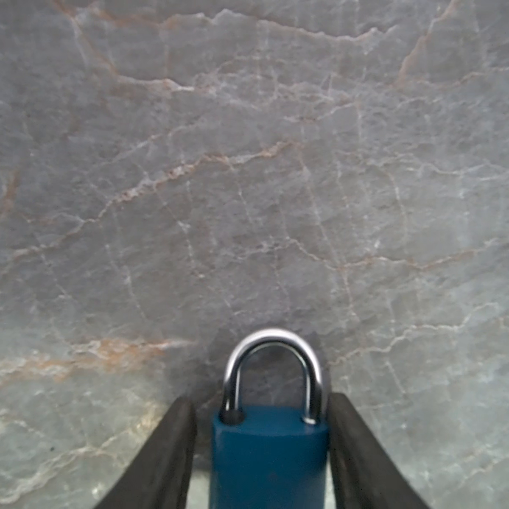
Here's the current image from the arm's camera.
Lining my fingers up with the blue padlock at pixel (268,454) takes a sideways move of 0.4 cm right.
